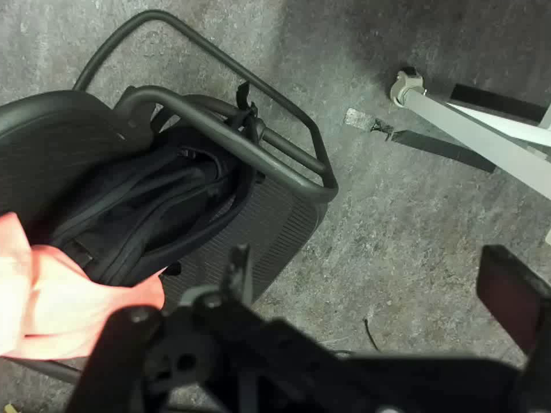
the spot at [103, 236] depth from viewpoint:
49 cm
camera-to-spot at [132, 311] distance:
11 cm
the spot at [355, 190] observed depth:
143 cm
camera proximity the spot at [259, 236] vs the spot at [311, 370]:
the spot at [311, 370]
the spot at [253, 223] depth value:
94 cm
